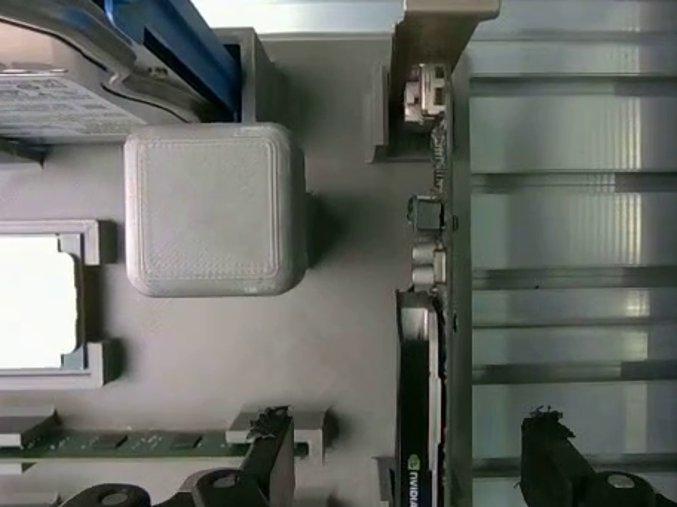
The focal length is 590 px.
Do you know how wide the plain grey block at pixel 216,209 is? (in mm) 30 millimeters
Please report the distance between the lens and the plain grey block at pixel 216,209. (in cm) 9.4 centimeters
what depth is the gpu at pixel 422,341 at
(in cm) 16.2 centimeters
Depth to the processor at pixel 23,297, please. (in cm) 21.9 centimeters
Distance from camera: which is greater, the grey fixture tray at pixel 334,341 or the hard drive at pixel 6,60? The grey fixture tray
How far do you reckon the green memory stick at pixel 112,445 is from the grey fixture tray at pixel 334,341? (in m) 0.092 meters
